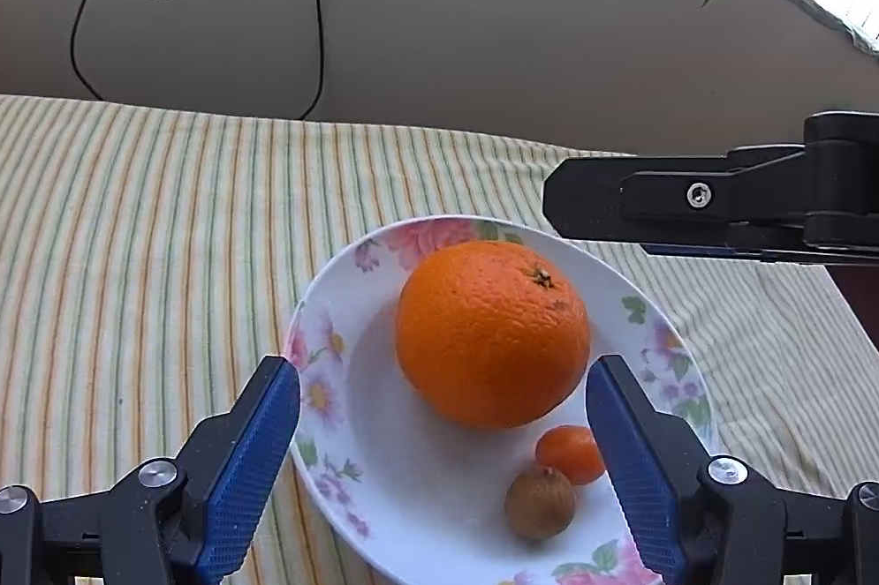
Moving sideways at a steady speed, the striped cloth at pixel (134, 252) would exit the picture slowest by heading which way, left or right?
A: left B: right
B: right
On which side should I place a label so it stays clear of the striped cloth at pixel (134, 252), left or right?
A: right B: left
A: right
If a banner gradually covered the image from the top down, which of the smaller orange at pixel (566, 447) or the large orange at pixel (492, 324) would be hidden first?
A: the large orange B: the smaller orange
A: the large orange
